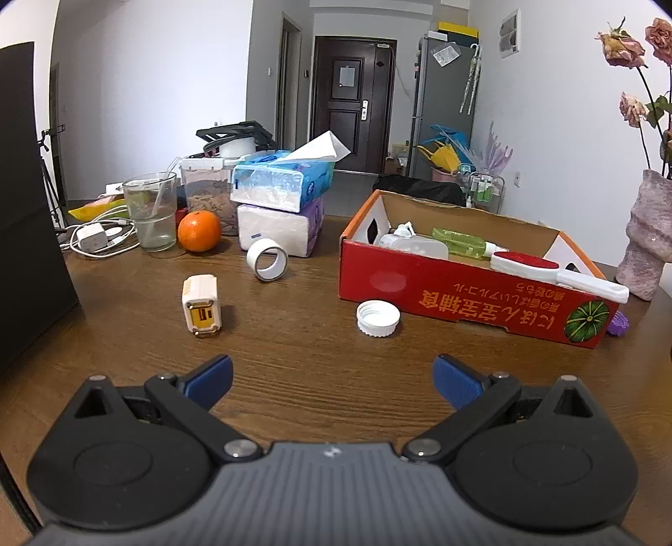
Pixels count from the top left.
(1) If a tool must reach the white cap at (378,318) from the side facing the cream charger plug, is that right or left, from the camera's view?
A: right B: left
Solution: B
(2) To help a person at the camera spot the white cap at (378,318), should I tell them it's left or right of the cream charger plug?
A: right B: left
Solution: A
